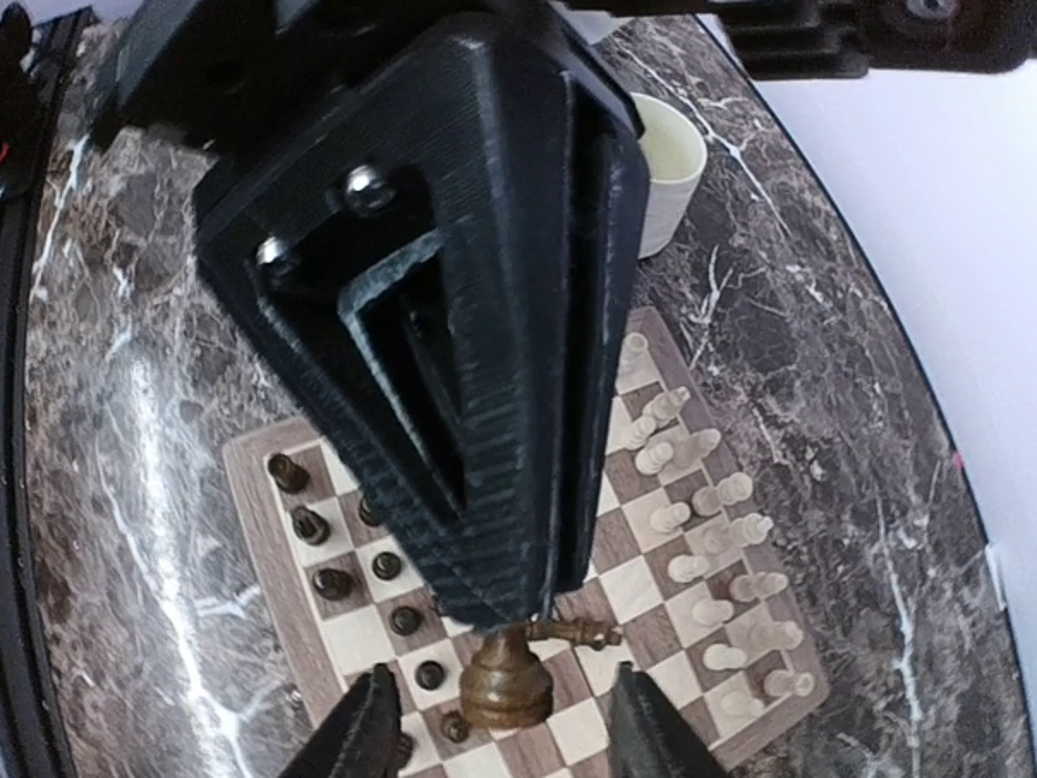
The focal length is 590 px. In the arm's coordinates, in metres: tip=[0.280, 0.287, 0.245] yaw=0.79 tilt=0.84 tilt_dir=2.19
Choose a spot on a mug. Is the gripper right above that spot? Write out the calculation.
Mug: pixel (673, 146)
Spot straight below the gripper: (504, 700)
Offset right in the image ≈ 0.156 m
Offset up in the image ≈ 0.332 m
Image right, in the arm's axes = (cos(yaw), sin(yaw)) = (cos(0.79), sin(0.79)) = (0.704, 0.710)
Image up, in the arm's axes = (-sin(yaw), cos(yaw)) = (-0.710, 0.704)
Move = offset right × image right + offset up × image up = 0.156 × (0.704, 0.710) + 0.332 × (-0.710, 0.704) = (-0.126, 0.344) m
Target = tip + move = (0.280, 0.287) + (-0.126, 0.344) = (0.154, 0.631) m
Length of the move = √((-0.126)² + 0.344²) = 0.366 m
Lined up (within 0.02 m)? 0.366 ≥ 0.02, so no
